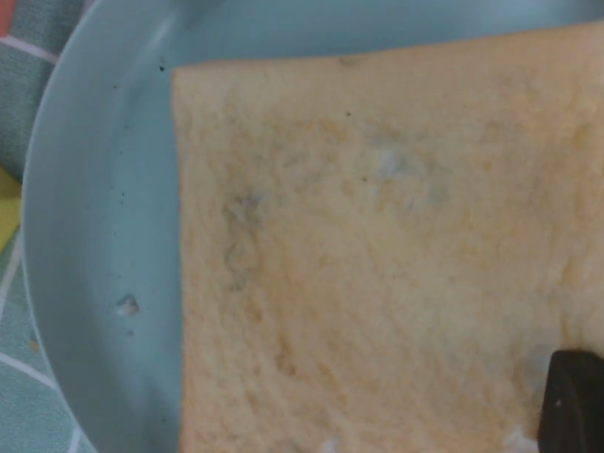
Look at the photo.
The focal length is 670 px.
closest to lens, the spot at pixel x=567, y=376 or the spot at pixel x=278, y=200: the spot at pixel x=567, y=376
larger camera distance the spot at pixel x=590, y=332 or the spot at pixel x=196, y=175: the spot at pixel x=196, y=175
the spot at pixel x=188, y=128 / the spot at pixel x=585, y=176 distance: 86 mm
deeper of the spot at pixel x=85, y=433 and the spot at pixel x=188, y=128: the spot at pixel x=85, y=433
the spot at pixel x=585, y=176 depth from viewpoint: 117 mm
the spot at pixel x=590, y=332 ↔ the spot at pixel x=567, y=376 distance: 17 mm
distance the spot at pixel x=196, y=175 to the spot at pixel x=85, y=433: 87 mm
